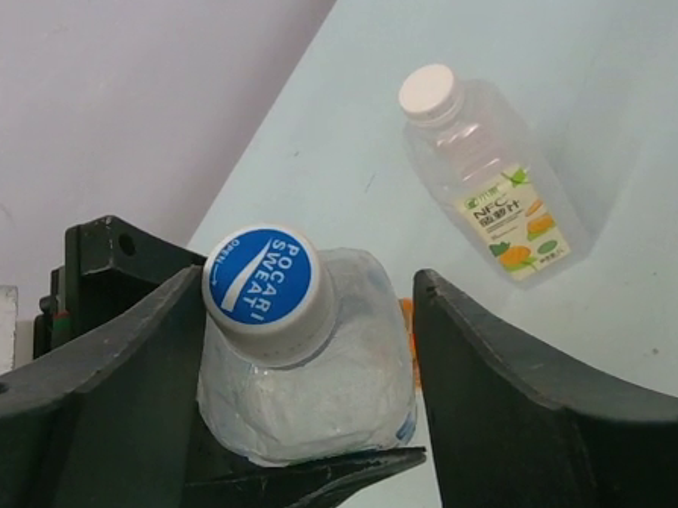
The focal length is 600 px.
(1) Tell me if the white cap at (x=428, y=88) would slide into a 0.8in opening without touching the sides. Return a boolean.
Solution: False
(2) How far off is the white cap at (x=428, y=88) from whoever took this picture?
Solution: About 37.3cm
